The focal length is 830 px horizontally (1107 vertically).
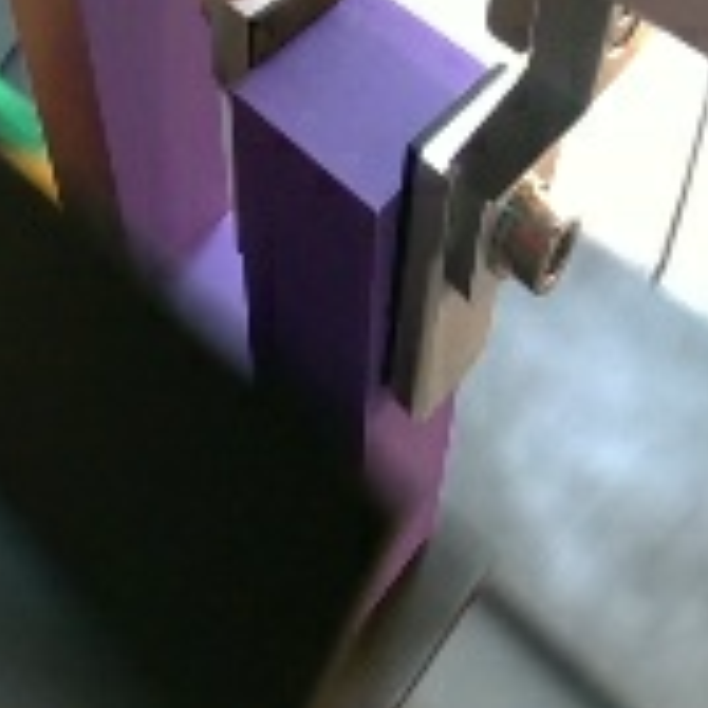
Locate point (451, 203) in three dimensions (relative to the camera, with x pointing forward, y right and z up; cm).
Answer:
(11.1, 1.3, 1.5)

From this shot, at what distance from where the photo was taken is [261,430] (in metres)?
0.139

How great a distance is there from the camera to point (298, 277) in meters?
0.133

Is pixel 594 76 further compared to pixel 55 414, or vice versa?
pixel 55 414

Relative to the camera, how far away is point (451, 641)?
0.920ft

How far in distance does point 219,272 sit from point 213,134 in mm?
24

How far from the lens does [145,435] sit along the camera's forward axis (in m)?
0.148

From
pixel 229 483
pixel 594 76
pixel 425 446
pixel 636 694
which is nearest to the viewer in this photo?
pixel 594 76

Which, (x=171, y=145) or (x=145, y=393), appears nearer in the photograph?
(x=145, y=393)

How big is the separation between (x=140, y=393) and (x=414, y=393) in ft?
0.172

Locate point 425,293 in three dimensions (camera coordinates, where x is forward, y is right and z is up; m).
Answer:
(0.119, 0.010, 0.006)

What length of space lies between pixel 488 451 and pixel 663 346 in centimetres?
11.4

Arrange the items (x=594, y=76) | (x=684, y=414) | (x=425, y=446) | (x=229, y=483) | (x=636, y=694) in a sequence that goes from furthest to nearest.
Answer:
(x=684, y=414) → (x=636, y=694) → (x=425, y=446) → (x=229, y=483) → (x=594, y=76)

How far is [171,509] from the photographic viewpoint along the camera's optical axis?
5.69 inches

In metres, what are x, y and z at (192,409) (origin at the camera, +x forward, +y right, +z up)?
(0.145, -0.029, -0.007)

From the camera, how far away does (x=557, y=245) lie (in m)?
0.111

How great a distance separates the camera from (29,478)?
6.22 inches

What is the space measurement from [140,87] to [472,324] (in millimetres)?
79

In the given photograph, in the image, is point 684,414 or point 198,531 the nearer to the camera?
point 198,531

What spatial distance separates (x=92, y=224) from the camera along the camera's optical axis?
0.159 metres

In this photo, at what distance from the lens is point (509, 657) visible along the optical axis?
1.017 feet

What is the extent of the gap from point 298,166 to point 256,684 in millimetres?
63

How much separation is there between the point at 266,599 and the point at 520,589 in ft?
0.777
